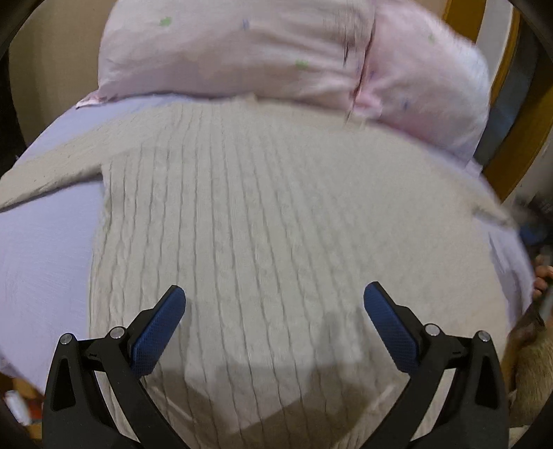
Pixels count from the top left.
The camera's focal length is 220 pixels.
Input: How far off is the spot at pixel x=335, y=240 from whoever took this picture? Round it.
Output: 16 cm
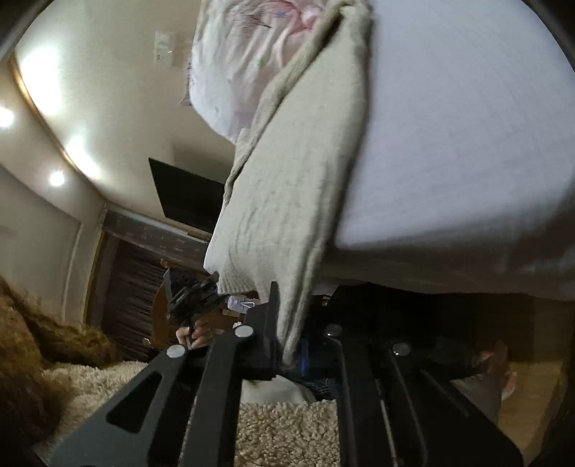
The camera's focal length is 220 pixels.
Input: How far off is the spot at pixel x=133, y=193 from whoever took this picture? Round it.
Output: 230 cm
